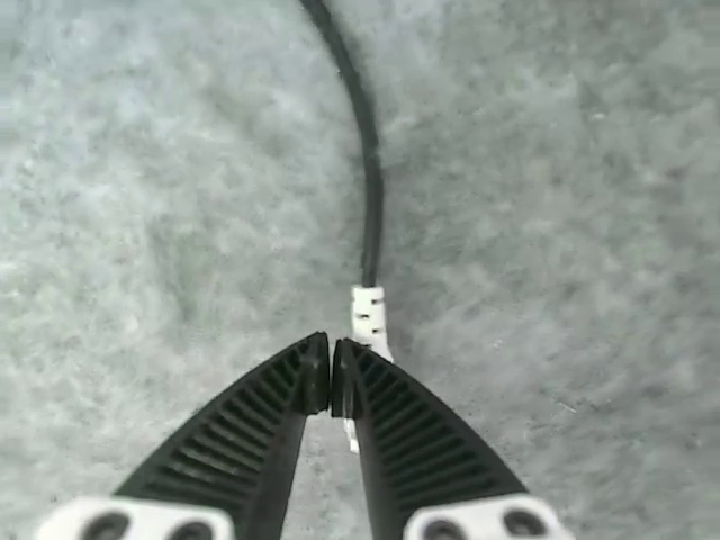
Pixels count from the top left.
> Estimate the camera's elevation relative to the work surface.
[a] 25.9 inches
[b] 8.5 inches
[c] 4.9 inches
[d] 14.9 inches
[c] 4.9 inches
